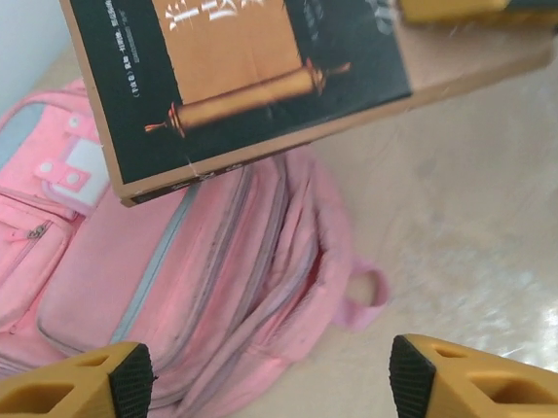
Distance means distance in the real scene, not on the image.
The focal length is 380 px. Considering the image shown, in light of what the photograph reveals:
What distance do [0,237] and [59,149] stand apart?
3.99 inches

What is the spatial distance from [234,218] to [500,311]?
22.4cm

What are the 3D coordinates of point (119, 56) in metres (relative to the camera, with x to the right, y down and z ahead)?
(-0.070, -0.067, 0.166)

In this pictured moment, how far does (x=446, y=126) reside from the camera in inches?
15.92

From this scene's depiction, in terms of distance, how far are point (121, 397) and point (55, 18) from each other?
0.755 m

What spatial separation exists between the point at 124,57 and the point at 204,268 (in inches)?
6.77

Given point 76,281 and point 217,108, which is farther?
point 76,281

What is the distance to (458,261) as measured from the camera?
330 mm

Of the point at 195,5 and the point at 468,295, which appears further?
the point at 468,295

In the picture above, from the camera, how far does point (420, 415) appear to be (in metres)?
0.078

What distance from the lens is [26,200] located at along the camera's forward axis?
0.354m

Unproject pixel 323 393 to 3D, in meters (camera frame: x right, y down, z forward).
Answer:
(0.035, 0.143, 0.292)

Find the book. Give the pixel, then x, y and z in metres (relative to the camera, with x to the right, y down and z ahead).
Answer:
(249, 72), at (-0.012, -0.057, 0.160)

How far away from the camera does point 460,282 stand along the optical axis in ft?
1.052

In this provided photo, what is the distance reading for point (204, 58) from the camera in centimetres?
16.2

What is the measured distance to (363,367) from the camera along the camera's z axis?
29.7 cm

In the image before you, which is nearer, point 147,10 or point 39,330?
point 147,10

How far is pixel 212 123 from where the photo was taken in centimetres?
16.3
